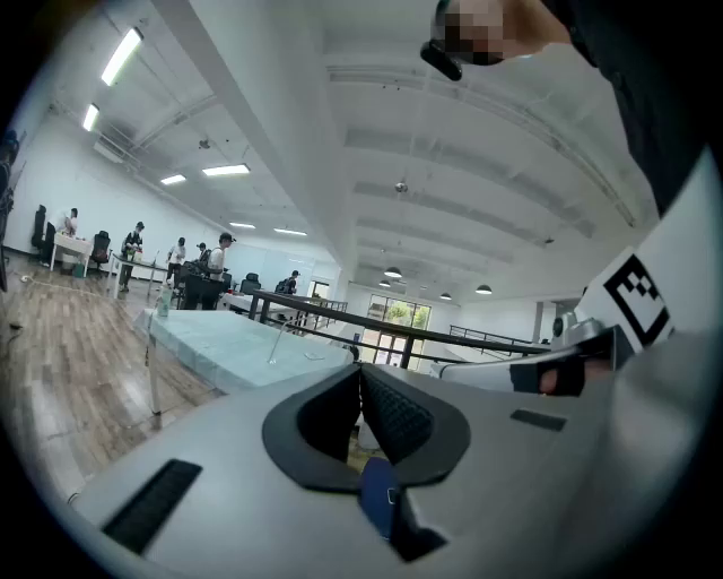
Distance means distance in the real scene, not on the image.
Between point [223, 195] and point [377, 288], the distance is 657 cm.
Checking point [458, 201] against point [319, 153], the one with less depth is point [319, 153].
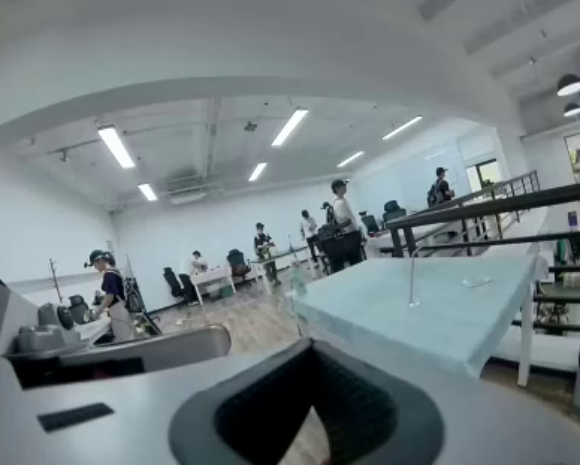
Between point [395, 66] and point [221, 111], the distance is 291 cm.
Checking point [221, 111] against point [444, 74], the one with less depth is point [444, 74].
